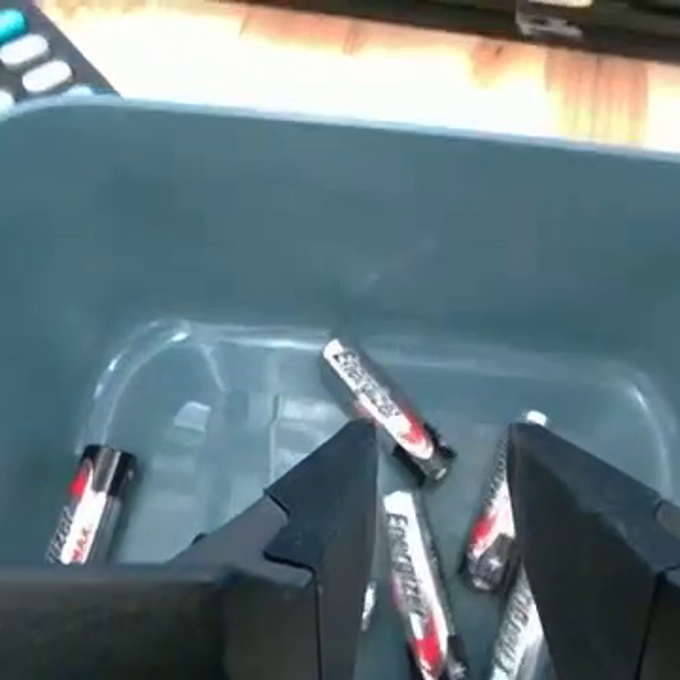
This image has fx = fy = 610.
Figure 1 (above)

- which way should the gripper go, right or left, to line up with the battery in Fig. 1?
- left
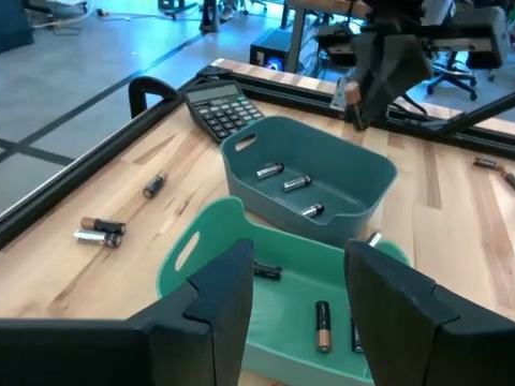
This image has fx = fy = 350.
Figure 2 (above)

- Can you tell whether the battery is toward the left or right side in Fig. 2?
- left
